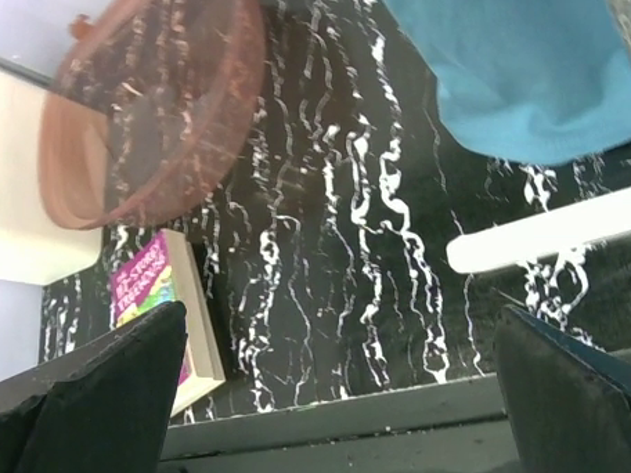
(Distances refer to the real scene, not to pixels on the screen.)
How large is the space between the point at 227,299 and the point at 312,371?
15.8 centimetres

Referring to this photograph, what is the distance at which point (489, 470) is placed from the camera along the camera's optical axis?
0.42 meters

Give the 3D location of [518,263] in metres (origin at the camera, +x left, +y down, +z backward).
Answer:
(-0.169, 0.023, -0.443)

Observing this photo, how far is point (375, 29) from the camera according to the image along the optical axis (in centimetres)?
60.2

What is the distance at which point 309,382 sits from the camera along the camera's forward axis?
55.5 cm

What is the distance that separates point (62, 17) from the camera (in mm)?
963

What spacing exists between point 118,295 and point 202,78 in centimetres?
32.9

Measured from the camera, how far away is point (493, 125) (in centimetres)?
45.4

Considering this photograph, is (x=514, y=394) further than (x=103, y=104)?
No

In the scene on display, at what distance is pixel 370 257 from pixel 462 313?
0.11 metres

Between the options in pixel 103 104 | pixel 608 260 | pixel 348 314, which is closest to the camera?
pixel 608 260

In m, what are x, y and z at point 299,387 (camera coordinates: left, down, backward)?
(0.016, 0.157, -0.561)

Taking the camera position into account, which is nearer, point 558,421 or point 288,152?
point 558,421

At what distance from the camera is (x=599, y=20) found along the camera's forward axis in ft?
1.11

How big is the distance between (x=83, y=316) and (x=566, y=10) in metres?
0.79

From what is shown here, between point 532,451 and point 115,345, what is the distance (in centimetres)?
9.2

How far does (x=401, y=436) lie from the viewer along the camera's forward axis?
474mm

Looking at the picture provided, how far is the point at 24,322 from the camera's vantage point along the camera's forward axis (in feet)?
3.06

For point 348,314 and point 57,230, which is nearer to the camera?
point 348,314

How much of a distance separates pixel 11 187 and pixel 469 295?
25.92 inches

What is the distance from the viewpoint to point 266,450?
570mm

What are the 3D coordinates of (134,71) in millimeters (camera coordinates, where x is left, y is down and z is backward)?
(302, -277, -924)

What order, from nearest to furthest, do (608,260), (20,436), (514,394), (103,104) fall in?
1. (20,436)
2. (514,394)
3. (608,260)
4. (103,104)
